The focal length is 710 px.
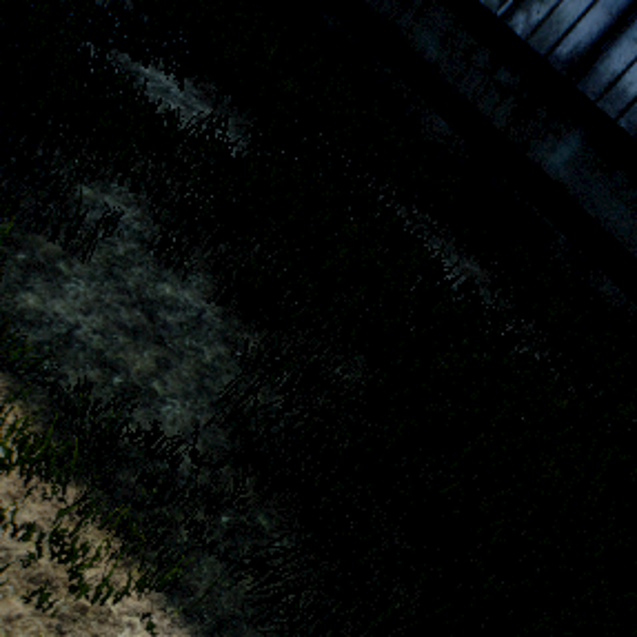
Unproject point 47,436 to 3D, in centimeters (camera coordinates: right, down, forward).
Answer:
(-120, 55, 325)

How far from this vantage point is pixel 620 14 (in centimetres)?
1022

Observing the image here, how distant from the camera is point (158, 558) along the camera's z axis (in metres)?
3.00

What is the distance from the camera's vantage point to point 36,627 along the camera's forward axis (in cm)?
274

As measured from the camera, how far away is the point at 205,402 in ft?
14.0

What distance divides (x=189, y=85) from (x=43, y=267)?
4.24 meters

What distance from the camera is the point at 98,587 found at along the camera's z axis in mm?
2858

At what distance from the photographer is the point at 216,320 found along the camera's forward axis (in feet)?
16.4

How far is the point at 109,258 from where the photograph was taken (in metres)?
4.86

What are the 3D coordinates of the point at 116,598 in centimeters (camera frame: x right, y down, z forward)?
(-84, 119, 294)

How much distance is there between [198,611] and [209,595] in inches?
4.2

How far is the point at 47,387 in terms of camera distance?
3720 mm

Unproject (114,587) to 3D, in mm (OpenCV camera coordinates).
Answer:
(-876, 1177, 3043)

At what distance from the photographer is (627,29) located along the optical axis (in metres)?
10.2
